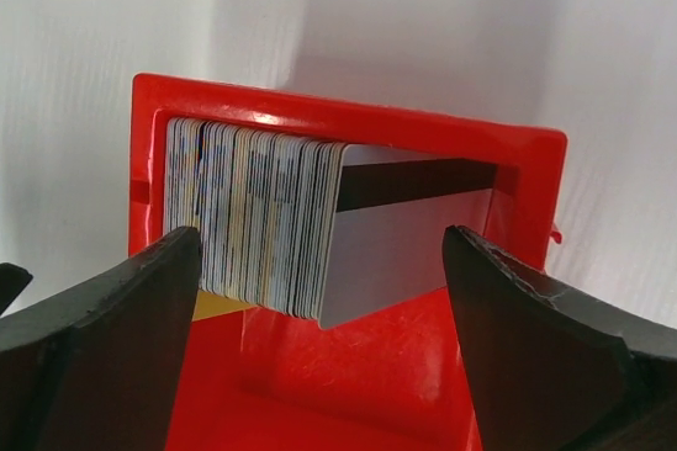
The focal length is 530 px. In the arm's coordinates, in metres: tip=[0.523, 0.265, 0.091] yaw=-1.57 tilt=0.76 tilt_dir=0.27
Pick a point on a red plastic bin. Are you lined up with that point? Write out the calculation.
Red plastic bin: pixel (300, 396)
Where the gripper would land, going straight down: (320, 234)
Gap right in the image ≈ -0.031 m
Gap up in the image ≈ -0.102 m
Image right, in the arm's axes = (cos(yaw), sin(yaw)) = (cos(-1.57), sin(-1.57)) = (0.001, -1.000)
Image up, in the arm's axes = (-sin(yaw), cos(yaw)) = (1.000, 0.001)
Move = gap right * image right + gap up * image up = -0.031 * (0.001, -1.000) + (-0.102) * (1.000, 0.001) = (-0.102, 0.031) m
New position = tip + move = (0.523, 0.265) + (-0.102, 0.031) = (0.421, 0.296) m
Distance to move = sqrt((-0.102)^2 + 0.031^2) = 0.107 m
Lined up (within 0.02 m)? 0.107 >= 0.02, so no
